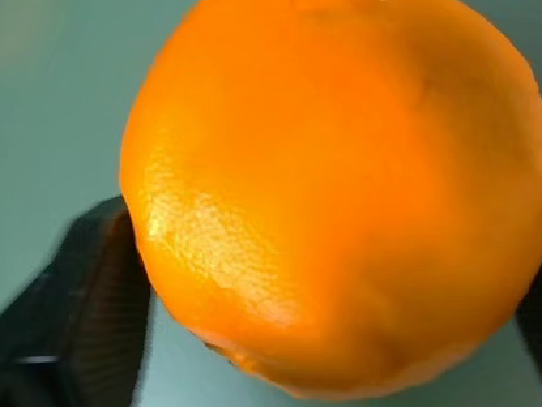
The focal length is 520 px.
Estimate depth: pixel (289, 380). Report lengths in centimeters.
6.7 centimeters

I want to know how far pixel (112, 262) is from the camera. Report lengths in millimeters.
73 millimeters

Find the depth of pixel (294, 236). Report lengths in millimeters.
62 millimeters

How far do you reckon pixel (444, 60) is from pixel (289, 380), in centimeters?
4.5 centimeters

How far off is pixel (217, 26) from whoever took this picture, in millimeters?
68 millimeters

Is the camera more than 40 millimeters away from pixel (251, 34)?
Yes

